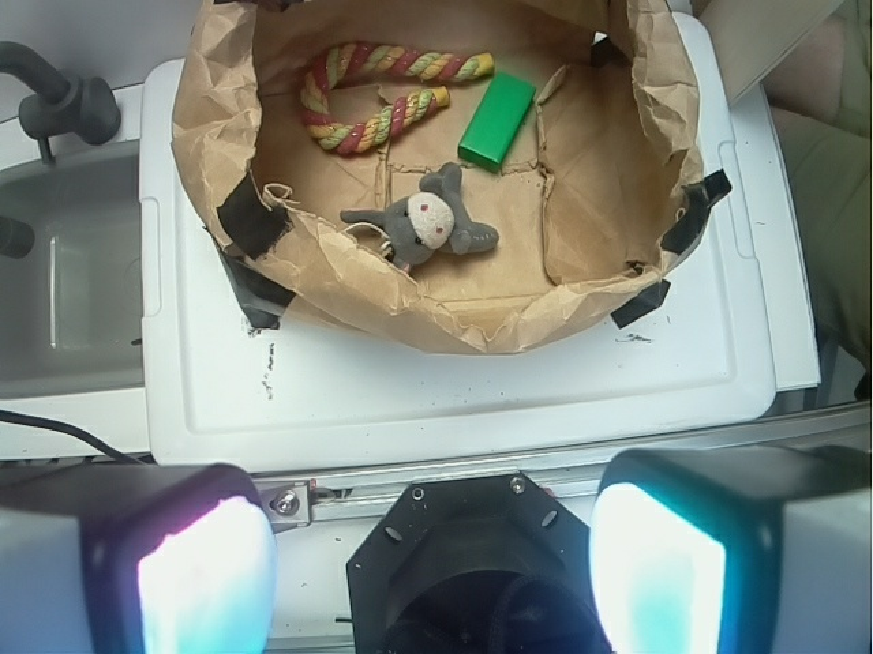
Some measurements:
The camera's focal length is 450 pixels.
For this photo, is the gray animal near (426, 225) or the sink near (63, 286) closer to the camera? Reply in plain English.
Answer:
The gray animal near (426, 225) and the sink near (63, 286) differ in depth, and the closer of them is the gray animal.
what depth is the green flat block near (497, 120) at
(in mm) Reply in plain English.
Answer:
The green flat block near (497, 120) sits 285mm from the camera.
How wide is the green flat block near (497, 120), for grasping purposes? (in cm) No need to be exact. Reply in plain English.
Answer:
The span of the green flat block near (497, 120) from edge to edge is 3cm.
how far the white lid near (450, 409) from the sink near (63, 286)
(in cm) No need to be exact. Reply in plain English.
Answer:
The distance of the white lid near (450, 409) from the sink near (63, 286) is about 30cm.
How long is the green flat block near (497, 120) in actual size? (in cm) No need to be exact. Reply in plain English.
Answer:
The overall length of the green flat block near (497, 120) works out to 6cm.
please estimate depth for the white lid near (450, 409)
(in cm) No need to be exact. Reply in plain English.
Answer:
Relative to the camera, the white lid near (450, 409) sits at a depth of 28cm.
